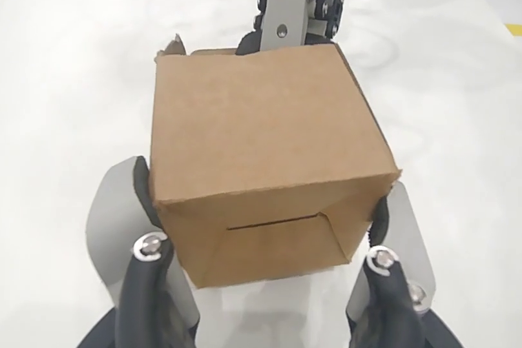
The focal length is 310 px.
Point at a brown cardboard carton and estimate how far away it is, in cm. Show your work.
Location: (272, 163)
Edges: (150, 160), (399, 172)
Span in the image = √((399 - 150)² + (172 - 160)²) = 249 px
Real span ≈ 8.2 cm
Distance = focal length · real span / span in the image = 310 · 8.2 / 249 = 10.2 cm
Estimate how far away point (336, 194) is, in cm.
10.5
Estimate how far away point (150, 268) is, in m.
0.081
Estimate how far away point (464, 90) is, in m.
0.269
